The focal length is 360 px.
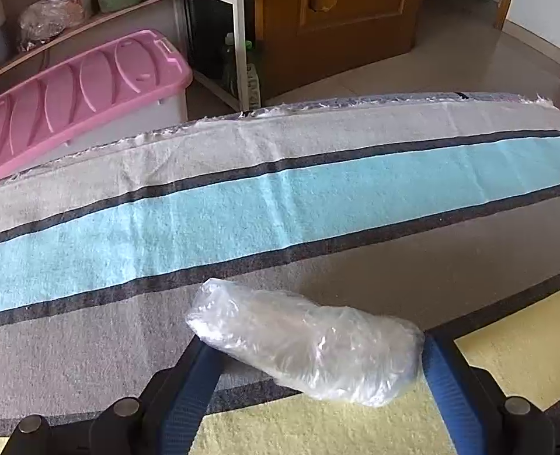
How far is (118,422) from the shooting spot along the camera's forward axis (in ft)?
0.229

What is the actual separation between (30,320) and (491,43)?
89.94 inches

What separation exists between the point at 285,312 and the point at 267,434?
0.137 ft

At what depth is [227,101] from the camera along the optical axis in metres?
1.018

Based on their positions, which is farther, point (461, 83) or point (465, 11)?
point (465, 11)

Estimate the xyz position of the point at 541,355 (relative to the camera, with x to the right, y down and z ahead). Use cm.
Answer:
(10.6, 5.3, 11.2)

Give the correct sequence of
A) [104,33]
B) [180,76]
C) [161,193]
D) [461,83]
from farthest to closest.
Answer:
[461,83]
[104,33]
[180,76]
[161,193]

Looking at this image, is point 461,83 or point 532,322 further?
point 461,83

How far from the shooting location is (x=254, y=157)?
7.15 inches

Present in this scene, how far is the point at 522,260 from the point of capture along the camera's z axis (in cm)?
14.1

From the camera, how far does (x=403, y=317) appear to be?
128 mm

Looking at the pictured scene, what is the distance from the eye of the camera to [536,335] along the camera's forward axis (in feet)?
0.385

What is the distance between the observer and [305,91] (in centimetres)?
114.4

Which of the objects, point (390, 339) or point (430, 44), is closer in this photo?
point (390, 339)

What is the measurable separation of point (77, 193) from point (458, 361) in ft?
0.617

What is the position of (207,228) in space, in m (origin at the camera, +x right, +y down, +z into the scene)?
(-0.032, 0.000, 0.156)

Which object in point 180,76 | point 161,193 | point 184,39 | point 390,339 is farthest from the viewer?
point 184,39

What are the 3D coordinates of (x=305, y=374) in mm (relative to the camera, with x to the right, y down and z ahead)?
(7, 44, 101)

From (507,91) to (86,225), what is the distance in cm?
163.4

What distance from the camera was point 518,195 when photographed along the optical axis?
0.166 meters

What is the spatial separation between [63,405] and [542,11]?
262.6cm

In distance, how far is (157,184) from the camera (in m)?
0.172

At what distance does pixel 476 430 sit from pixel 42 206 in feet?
0.695
